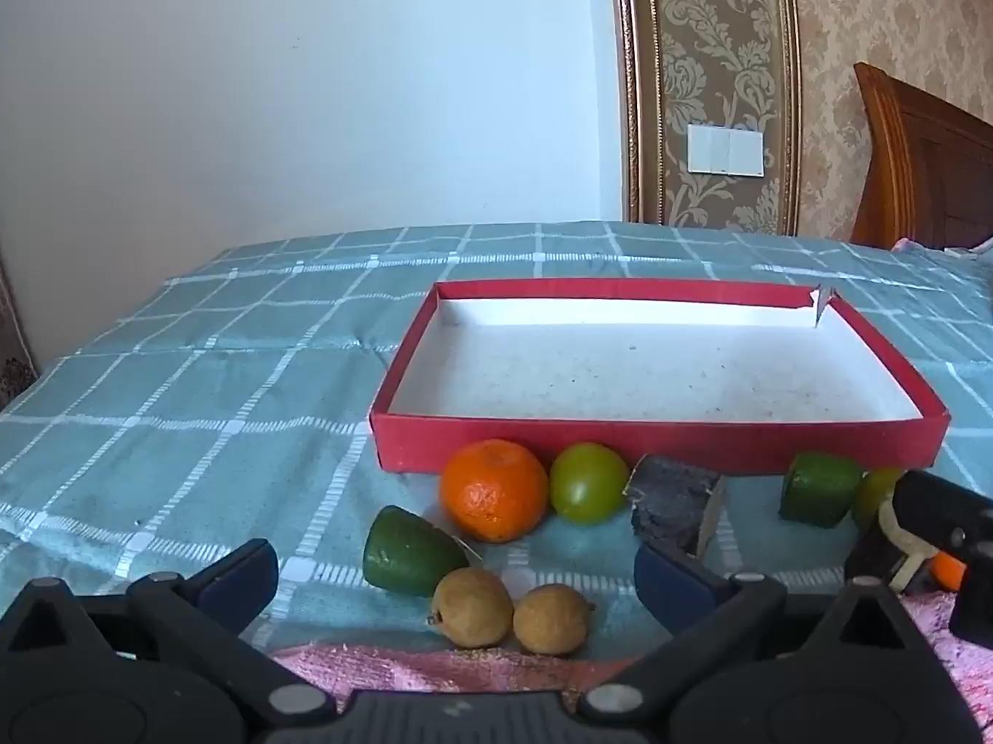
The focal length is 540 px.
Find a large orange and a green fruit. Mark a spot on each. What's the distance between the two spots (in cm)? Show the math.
Large orange: pixel (493, 488), depth: about 20.3 cm
Green fruit: pixel (408, 554), depth: about 18.4 cm
Gap in the image plane: about 3.7 cm
Depth gap = 20.3 - 18.4 = 1.9 cm
Distance = sqrt(gap in the image plane^2 + depth gap^2) = sqrt(3.7^2 + 1.9^2) = 4.2 cm
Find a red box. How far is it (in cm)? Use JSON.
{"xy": [763, 374], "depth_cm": 31.2}
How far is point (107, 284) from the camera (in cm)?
86.8
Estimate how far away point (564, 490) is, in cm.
21.1
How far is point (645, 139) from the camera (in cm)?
78.2
